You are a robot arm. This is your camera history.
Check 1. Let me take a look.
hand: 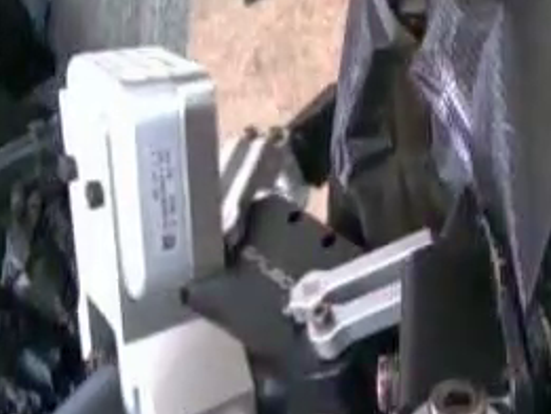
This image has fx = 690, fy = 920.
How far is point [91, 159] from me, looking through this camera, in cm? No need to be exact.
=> The distance from the camera to point [91, 159] comes out to 19 cm.
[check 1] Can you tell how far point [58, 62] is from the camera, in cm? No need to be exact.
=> The scene depth at point [58, 62] is 103 cm.
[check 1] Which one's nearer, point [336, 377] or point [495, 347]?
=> Looking at point [336, 377] and point [495, 347], what sits nearer the lens is point [495, 347].
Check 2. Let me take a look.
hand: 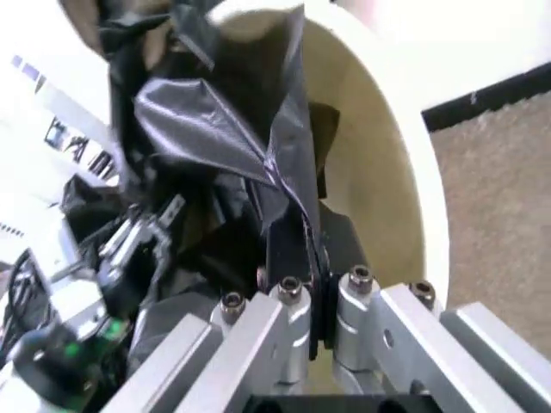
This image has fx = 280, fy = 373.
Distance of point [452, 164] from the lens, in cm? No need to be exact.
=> From the lens, point [452, 164] is about 57 cm away.
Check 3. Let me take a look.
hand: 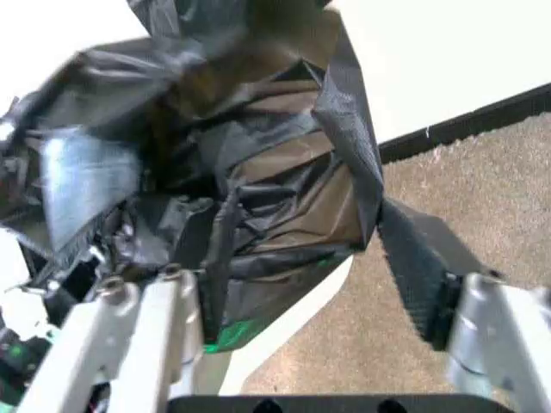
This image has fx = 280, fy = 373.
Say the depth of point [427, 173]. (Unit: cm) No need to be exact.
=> The z-distance from the camera to point [427, 173] is 59 cm.
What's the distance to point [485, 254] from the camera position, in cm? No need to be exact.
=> Point [485, 254] is at a depth of 49 cm.
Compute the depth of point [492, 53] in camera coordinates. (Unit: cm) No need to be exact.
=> Point [492, 53] is at a depth of 45 cm.
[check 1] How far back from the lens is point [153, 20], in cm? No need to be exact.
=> The range from the camera to point [153, 20] is 88 cm.
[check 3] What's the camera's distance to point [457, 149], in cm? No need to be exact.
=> From where the picture was taken, point [457, 149] is about 57 cm away.
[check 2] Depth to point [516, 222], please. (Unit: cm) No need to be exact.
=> By my estimate, point [516, 222] is 48 cm from the camera.
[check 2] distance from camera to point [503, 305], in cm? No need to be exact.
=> Seen from the camera, point [503, 305] lies at a depth of 45 cm.
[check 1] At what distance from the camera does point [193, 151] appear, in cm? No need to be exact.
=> The distance from the camera to point [193, 151] is 19 cm.
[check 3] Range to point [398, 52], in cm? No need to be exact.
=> The photo places point [398, 52] at a depth of 47 cm.
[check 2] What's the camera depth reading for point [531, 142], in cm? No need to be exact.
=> The distance from the camera to point [531, 142] comes out to 50 cm.
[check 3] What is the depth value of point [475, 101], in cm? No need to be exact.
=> Point [475, 101] has a depth from the camera of 52 cm.
